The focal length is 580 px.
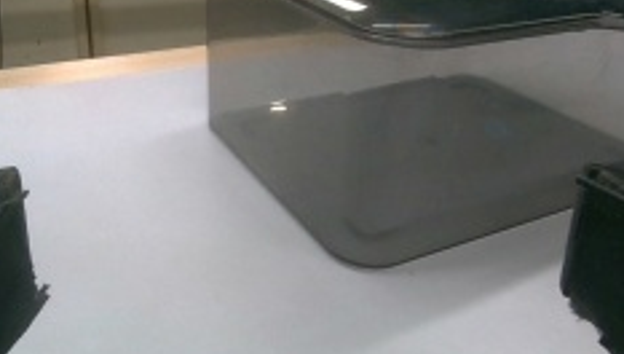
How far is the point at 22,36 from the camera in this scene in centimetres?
134.2

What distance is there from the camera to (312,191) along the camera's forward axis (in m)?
0.254

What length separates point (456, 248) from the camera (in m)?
0.266

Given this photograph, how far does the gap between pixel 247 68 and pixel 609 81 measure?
15.9 cm

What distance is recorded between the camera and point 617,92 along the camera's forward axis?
0.886 ft

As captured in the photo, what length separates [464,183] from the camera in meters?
0.244

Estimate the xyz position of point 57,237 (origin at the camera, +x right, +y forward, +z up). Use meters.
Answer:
(-0.111, 0.242, -0.026)

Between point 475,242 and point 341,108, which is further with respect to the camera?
point 475,242

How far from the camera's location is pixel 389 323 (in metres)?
0.223

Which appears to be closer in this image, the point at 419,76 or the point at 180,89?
the point at 419,76

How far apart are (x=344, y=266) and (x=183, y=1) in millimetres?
1462

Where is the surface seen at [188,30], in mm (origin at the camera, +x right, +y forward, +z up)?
(-353, 1615, 417)

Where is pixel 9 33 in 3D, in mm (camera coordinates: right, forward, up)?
(-733, 1316, 348)

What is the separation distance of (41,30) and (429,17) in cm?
139.9

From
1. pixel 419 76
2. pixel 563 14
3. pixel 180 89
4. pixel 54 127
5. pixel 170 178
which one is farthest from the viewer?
pixel 180 89

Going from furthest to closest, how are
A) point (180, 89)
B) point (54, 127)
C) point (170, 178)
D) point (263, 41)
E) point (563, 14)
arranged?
point (180, 89)
point (54, 127)
point (170, 178)
point (263, 41)
point (563, 14)

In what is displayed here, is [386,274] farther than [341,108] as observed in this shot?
Yes

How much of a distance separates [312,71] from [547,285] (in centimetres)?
13.0

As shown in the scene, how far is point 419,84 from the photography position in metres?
0.205

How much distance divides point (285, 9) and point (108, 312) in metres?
0.139

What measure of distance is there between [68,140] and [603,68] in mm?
265

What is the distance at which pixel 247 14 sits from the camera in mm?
268

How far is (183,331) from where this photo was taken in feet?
0.678
